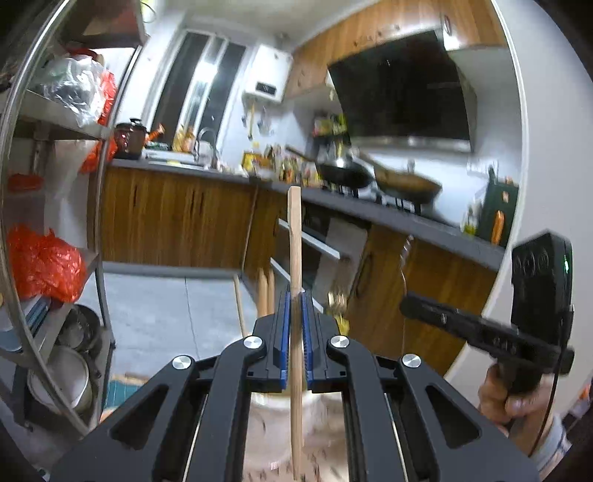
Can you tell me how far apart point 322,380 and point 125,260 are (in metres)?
1.673

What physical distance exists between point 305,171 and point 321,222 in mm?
1048

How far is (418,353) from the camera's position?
482mm

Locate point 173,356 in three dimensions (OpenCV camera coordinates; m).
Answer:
(-0.540, 0.510, 0.831)

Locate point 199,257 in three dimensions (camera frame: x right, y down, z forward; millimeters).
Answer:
(-667, 103, 1530)

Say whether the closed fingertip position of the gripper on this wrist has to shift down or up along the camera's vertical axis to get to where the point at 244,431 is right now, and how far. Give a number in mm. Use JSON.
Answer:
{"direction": "down", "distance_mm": 19}

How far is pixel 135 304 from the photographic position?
3.478 feet

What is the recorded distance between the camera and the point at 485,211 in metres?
0.609

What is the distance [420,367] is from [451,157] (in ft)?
4.047

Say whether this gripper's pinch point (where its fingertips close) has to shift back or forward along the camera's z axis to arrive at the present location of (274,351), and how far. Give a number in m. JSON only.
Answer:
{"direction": "back", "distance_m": 0.053}

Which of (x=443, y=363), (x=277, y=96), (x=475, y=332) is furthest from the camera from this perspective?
(x=277, y=96)

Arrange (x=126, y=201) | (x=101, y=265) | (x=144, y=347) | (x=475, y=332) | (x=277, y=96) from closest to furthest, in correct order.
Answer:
(x=475, y=332) < (x=101, y=265) < (x=144, y=347) < (x=126, y=201) < (x=277, y=96)

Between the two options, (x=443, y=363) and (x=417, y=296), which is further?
(x=443, y=363)

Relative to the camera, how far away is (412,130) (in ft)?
3.334

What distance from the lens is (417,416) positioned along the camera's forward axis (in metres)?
0.041

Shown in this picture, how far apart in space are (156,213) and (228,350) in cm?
151.1

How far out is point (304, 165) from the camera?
184.3cm

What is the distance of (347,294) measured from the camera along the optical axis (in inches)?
29.42

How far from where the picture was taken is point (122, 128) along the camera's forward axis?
1.056m

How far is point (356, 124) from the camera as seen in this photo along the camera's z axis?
4.413 feet

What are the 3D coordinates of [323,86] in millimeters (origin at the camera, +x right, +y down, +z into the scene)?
(205, -1070, 1289)

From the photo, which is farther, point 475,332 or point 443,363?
point 443,363

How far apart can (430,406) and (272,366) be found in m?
0.054

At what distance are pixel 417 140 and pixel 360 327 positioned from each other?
1015mm

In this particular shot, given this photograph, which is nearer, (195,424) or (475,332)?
(195,424)

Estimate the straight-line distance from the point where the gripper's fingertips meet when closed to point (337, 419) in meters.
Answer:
0.158

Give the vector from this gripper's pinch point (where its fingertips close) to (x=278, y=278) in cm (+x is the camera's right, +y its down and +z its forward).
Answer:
(-7.9, 14.6, 104.7)
